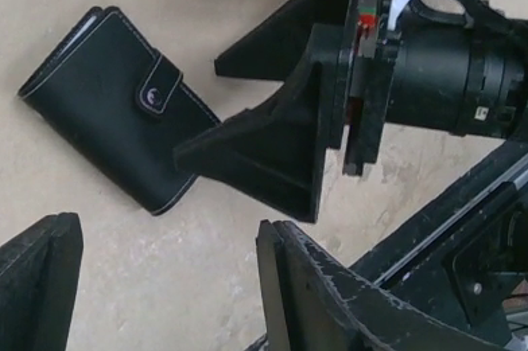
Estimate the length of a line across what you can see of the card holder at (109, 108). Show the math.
Real size ≈ 7.3 cm
Edge pixels: (85, 157), (172, 63)
Size in pixels = √((172 − 85)² + (157 − 63)²) = 128 px
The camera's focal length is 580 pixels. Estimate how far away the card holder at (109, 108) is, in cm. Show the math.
Distance = focal length × real size ÷ size in pixels = 580 × 7.3 ÷ 128 = 33.1 cm
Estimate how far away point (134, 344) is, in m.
0.348
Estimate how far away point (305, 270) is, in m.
0.103
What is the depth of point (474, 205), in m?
0.518
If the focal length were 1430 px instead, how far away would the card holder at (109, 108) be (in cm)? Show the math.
Distance = focal length × real size ÷ size in pixels = 1430 × 7.3 ÷ 128 = 81.6 cm
